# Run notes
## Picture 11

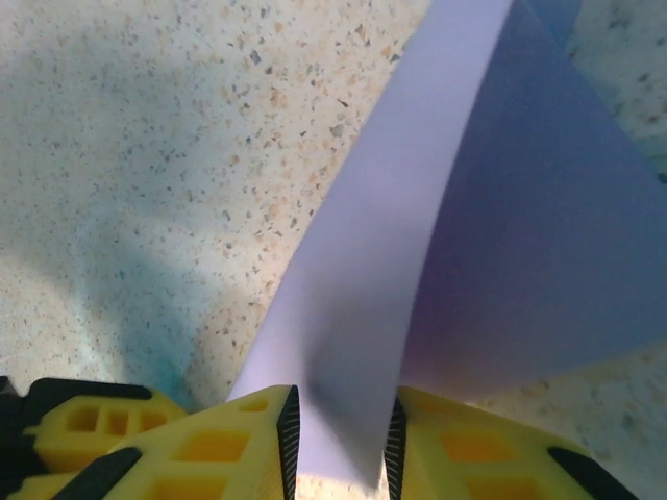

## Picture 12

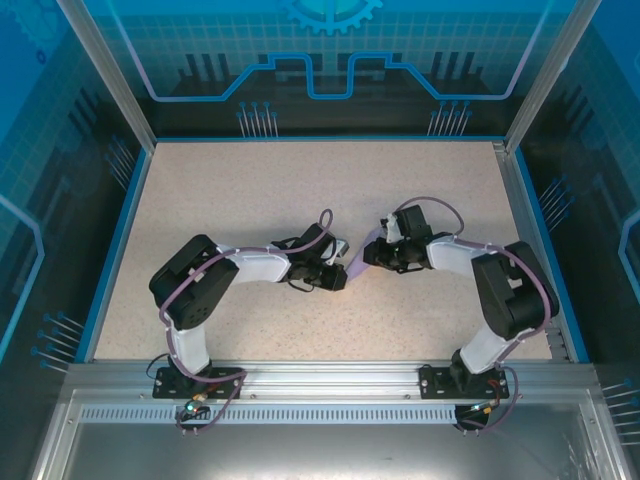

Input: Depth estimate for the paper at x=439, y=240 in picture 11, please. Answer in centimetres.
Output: About 9.2 centimeters.
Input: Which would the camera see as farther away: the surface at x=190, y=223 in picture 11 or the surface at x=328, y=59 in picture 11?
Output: The surface at x=190, y=223 in picture 11.
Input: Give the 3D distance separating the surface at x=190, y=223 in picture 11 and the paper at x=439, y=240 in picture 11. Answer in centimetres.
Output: About 10.2 centimeters.
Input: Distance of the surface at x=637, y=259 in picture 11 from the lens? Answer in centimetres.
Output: About 7.3 centimeters.
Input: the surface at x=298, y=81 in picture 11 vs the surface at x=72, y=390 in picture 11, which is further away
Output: The surface at x=72, y=390 in picture 11.
